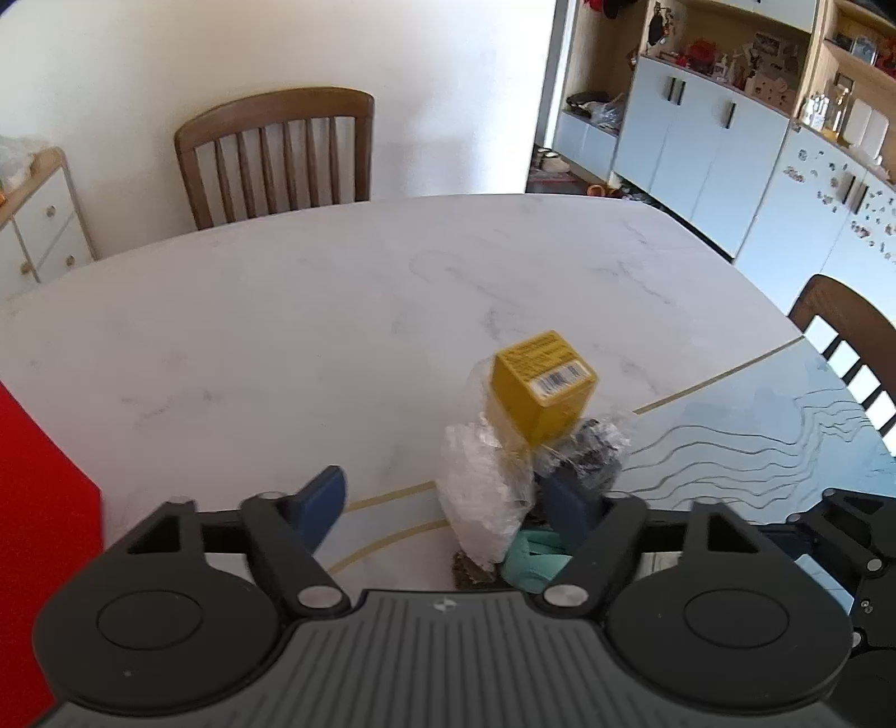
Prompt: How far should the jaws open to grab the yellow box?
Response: 3.8 cm.

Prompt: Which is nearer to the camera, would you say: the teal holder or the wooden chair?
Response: The teal holder.

